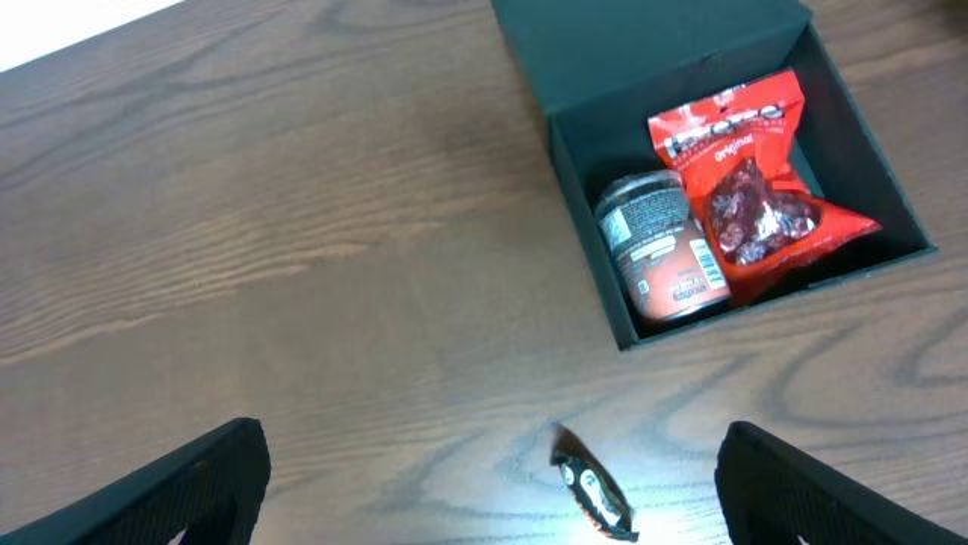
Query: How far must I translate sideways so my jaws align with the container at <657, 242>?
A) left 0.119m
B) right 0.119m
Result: B)
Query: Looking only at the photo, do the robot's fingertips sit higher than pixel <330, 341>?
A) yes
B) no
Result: B)
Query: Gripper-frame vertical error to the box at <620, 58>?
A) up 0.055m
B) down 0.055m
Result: A)
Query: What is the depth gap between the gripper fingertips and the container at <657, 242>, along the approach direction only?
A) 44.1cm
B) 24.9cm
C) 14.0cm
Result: B)
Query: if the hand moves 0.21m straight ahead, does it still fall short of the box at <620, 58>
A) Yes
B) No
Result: A)
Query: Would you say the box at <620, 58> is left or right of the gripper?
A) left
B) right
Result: B)
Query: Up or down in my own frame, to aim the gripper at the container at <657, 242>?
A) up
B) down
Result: B)
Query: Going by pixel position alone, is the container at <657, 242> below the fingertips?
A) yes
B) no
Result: B)
